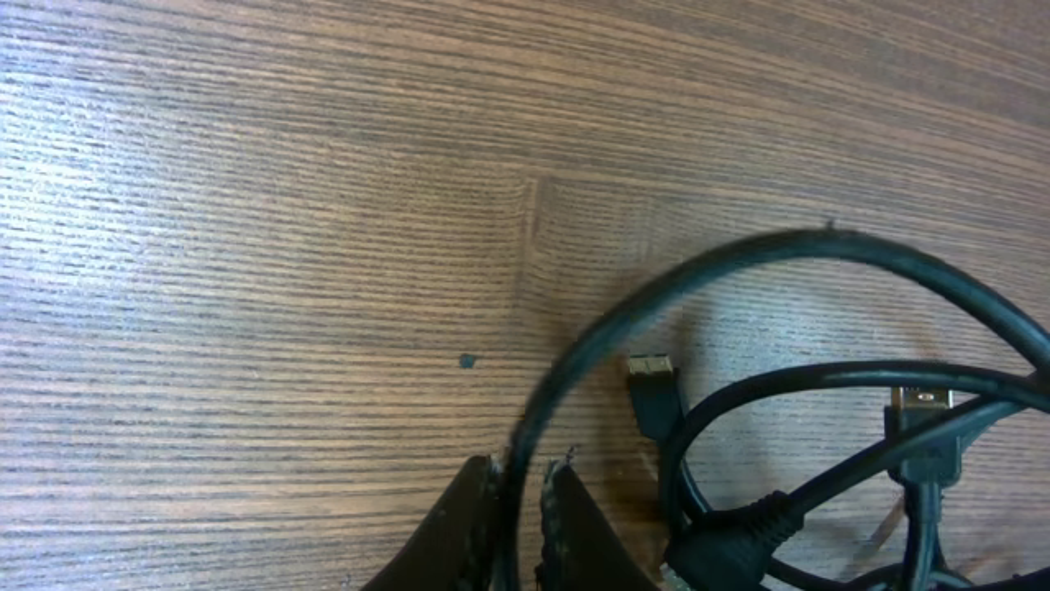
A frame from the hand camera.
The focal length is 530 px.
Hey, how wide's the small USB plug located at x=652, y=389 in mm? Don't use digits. fourteen millimetres
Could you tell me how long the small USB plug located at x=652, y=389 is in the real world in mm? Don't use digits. twenty-seven millimetres
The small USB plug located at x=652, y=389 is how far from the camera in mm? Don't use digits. one hundred fifty-seven millimetres
